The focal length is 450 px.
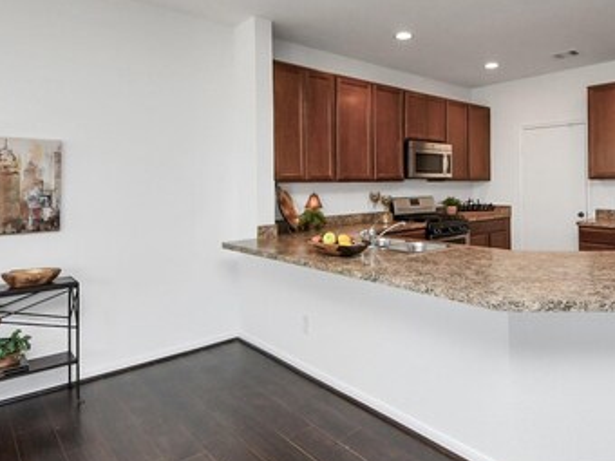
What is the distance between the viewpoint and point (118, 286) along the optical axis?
363 cm

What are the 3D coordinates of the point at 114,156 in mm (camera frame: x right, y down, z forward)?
(-1325, -559, 3526)

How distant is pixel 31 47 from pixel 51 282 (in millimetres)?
1504

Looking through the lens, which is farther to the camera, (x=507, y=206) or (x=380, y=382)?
(x=507, y=206)

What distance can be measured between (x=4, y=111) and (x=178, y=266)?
1514mm

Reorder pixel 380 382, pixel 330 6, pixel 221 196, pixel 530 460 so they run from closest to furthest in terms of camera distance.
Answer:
pixel 530 460 → pixel 380 382 → pixel 330 6 → pixel 221 196

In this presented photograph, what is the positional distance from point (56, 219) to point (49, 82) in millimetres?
906

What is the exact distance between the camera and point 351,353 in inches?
115

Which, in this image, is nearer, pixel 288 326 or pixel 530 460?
pixel 530 460

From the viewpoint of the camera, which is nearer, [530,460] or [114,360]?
[530,460]

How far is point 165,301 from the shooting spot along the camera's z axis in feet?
12.5

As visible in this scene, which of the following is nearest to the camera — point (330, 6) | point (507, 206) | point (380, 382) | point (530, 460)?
point (530, 460)

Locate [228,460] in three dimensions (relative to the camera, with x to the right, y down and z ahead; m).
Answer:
(-0.34, 1.09, 2.48)

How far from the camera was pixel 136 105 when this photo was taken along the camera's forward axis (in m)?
3.56

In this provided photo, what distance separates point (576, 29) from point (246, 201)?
10.3ft

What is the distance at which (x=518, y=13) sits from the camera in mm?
3115

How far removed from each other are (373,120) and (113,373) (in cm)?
303

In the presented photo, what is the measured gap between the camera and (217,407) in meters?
3.03

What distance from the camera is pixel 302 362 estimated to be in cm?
338

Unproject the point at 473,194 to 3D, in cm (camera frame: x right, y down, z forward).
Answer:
(233, -51, 599)

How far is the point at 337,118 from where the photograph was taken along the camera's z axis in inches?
168

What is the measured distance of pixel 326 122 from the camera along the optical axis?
4212mm

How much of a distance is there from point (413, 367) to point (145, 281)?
217 cm
